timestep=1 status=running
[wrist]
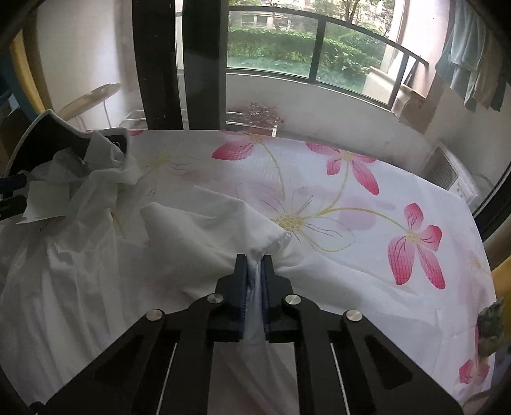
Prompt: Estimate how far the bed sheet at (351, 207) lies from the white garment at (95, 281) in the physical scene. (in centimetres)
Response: Approx. 22.5 centimeters

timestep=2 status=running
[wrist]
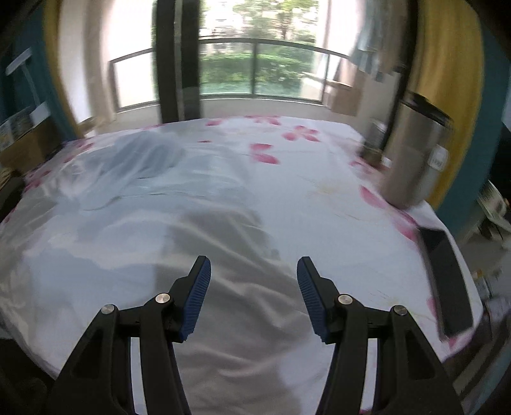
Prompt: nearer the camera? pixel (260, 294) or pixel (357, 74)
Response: Pixel (260, 294)

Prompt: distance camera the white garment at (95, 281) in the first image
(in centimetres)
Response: Approx. 10.4 centimeters

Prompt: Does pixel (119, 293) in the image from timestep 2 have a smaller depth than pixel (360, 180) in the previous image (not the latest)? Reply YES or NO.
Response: YES

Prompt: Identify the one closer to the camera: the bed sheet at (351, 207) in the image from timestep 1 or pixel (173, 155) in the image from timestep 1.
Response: The bed sheet at (351, 207) in the image from timestep 1

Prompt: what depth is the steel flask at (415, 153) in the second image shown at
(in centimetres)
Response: Approx. 16.9 centimeters

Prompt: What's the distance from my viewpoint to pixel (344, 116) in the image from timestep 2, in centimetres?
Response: Approx. 167.7 centimeters

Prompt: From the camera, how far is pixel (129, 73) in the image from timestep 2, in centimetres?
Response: Approx. 127.9 centimeters

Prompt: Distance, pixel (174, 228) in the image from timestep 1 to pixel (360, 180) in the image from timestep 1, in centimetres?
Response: Approx. 18.9 centimeters

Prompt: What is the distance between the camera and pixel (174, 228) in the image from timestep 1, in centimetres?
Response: Approx. 12.6 centimeters

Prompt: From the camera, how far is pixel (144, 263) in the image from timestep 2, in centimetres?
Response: Approx. 16.7 centimeters

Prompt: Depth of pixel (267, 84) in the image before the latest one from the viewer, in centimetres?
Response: Approx. 128.1 centimeters

